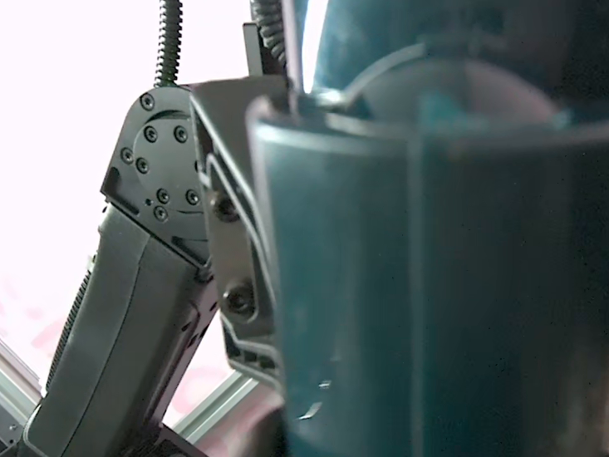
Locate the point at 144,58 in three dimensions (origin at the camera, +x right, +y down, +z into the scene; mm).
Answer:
(-162, -167, 685)

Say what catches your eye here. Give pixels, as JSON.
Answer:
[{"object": "folded handle", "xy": [439, 312]}]

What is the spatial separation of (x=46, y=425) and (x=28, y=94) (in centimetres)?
46.3

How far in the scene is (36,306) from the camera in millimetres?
719

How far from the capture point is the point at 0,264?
0.723 m

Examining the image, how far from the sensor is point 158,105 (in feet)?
0.882

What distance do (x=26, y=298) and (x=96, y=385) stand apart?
44.9 centimetres

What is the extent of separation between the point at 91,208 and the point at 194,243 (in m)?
0.462

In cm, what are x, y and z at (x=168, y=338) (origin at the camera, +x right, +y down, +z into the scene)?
(-6.5, 5.3, 30.0)

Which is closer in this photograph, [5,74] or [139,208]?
[139,208]

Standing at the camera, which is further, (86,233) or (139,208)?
(86,233)

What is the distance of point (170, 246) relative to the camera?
285 mm

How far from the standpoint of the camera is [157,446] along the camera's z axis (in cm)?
35.9

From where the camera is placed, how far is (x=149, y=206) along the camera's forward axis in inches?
11.16

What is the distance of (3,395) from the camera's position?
69.1 cm

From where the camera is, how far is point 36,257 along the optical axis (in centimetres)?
71.6

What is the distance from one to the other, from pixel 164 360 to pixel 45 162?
1.541 ft
